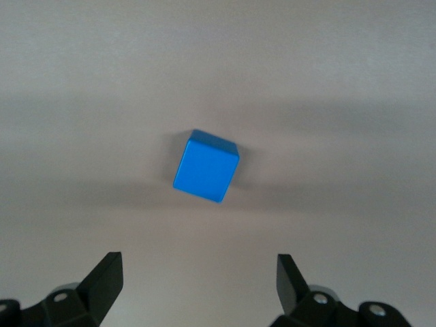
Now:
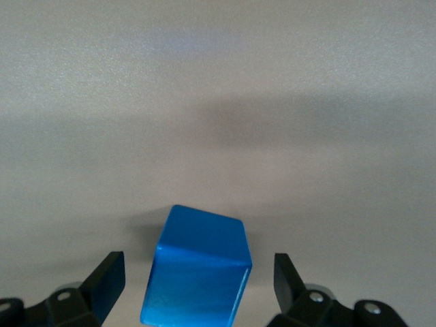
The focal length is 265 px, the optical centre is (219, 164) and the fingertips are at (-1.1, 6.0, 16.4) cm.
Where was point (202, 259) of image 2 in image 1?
[211, 150]
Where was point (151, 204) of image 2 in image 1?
[179, 126]
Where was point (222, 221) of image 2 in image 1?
[224, 141]
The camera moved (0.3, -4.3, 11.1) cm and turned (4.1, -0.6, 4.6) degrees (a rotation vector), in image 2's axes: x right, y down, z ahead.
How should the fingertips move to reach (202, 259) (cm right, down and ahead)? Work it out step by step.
Same point in image 1: (211, 150)
Lens distortion: small
With the camera's turn undone = (211, 150) rotated by (-4.1, 0.6, -4.6) degrees = (213, 170)
Shift in y = 170 - 259 = -89 px
Pixels from centre = 170 - 164 = 6 px
Depth = (focal length * move down - pixels from centre * move ahead) / shift = (265 * (-4.3) - 6 * 11.1) / (-89) = (-1139.5 - 66.6) / (-89) = -1206.1 / (-89) = 13.6 cm
Right of the camera = (x - centre x) * depth / focal length = (202 - 219) * 13.6 / 265 = -0.9 cm
Down from the camera = (y - centre y) * depth / focal length = (259 - 164) * 13.6 / 265 = 4.9 cm
Offset = (right, down, depth) - fingertips = (-0.9, 4.9, 13.6) - (-1.1, 6.0, 16.4) = (0.2, -1.1, -2.8) cm
If I closed now, would that point be between the fingertips? maybe
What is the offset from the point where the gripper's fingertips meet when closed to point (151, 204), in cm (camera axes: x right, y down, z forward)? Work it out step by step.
Same point in image 1: (179, 126)
Lens distortion: small
With the camera's turn undone = (179, 126) rotated by (-4.1, 0.6, -4.6) degrees = (180, 148)
Shift in y = 148 - 204 = -56 px
Pixels from centre = 148 - 164 = -16 px
Depth = (focal length * move down - pixels from centre * move ahead) / shift = (265 * (-4.3) - (-16) * 11.1) / (-56) = (-1139.5 - (-177.6)) / (-56) = -961.9 / (-56) = 17.2 cm
Right of the camera = (x - centre x) * depth / focal length = (151 - 219) * 17.2 / 265 = -4.4 cm
Down from the camera = (y - centre y) * depth / focal length = (204 - 164) * 17.2 / 265 = 2.6 cm
Offset = (right, down, depth) - fingertips = (-4.4, 2.6, 17.2) - (-1.1, 6.0, 16.4) = (-3.3, -3.4, 0.8) cm
If I closed now, would that point be between the fingertips? no
